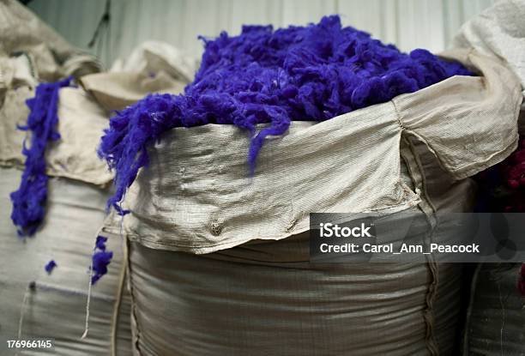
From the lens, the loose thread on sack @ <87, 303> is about 1.77 m away.
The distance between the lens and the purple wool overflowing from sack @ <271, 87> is 1.59 m.
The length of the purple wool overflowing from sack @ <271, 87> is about 0.82 m.
